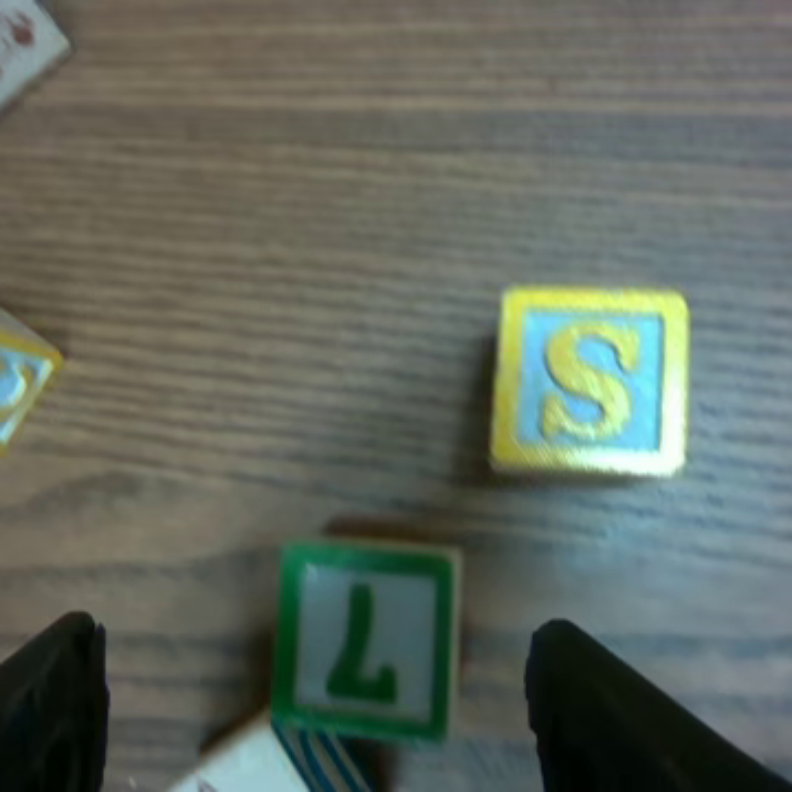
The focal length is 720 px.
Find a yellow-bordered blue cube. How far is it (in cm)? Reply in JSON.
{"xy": [592, 342], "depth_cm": 11.8}
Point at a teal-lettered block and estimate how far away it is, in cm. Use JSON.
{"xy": [368, 608], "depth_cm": 11.8}
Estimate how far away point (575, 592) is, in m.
0.14
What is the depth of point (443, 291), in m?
0.16
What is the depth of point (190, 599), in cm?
15.6
